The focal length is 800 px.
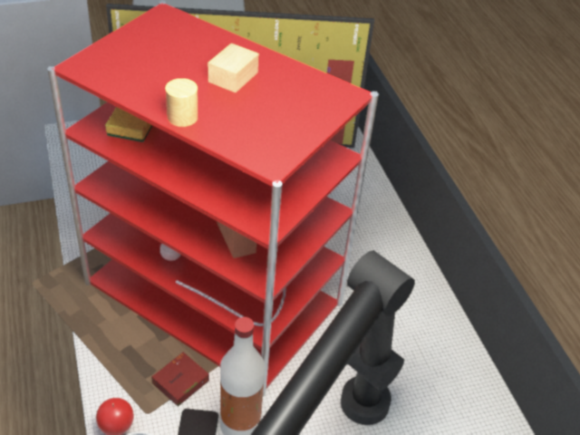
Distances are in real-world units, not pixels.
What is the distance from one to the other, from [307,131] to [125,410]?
0.607 metres

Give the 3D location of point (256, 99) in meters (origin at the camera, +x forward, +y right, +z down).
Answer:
(1.304, -0.054, -0.192)

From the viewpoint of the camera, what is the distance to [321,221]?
1494mm

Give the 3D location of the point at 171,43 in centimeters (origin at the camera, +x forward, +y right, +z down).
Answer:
(140.6, -20.8, -30.6)

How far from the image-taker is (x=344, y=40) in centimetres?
169.7

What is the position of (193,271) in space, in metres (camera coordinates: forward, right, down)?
(1.564, -0.188, 0.105)

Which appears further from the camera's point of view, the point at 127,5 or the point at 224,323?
the point at 127,5

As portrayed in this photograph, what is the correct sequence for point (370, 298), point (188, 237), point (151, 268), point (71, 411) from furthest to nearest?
point (71, 411) > point (151, 268) > point (188, 237) > point (370, 298)

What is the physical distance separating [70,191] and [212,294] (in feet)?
1.093

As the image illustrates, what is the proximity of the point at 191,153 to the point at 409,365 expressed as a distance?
618 millimetres

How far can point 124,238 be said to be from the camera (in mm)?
1614

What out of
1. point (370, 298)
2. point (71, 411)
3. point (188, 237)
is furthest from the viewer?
point (71, 411)

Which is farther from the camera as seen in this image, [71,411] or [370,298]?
[71,411]

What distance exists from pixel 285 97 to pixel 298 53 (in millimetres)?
438

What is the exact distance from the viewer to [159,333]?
1629 mm

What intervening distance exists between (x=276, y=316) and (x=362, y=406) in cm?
23.1

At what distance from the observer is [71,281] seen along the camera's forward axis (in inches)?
67.41

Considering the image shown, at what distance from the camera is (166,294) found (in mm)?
1692

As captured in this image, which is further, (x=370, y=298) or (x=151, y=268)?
(x=151, y=268)

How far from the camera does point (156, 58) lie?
136.9cm

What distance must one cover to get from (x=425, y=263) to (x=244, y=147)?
2.433 feet

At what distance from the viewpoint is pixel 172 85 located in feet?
4.005

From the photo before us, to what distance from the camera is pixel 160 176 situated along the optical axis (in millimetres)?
1356
